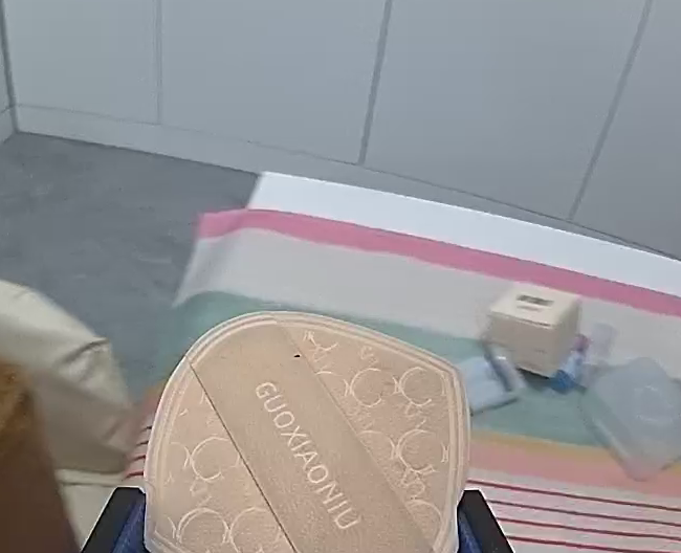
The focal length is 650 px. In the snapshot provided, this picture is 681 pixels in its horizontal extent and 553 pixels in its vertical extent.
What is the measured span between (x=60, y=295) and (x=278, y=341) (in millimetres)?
1072

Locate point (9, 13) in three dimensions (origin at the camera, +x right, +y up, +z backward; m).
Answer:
(-0.756, 0.641, -1.280)

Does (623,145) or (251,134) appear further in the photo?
(251,134)

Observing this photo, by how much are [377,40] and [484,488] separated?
1002mm

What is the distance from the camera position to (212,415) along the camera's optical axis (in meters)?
0.122

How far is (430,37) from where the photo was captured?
1162 mm

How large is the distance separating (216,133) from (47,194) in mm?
397

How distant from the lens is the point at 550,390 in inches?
17.83

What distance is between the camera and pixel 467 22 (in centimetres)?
112.6

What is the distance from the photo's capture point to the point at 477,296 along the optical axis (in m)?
0.519

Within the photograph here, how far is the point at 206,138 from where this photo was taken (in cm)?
140.6

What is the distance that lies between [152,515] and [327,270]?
0.406 meters

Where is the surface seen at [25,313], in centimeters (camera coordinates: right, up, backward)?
(-18.7, -1.9, -35.1)

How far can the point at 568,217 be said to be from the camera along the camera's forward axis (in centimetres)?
133.1

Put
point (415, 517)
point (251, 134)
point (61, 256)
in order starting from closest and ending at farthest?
point (415, 517), point (61, 256), point (251, 134)

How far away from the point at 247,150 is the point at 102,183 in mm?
332

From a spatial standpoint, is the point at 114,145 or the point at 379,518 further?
the point at 114,145

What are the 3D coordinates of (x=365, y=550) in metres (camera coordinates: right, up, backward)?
(0.005, -0.047, -0.103)

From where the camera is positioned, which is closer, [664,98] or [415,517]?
[415,517]

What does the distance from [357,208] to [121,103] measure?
3.325 ft

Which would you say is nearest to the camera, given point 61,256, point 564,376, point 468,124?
point 564,376

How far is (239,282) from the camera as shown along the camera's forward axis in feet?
1.609

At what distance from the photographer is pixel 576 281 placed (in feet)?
1.833
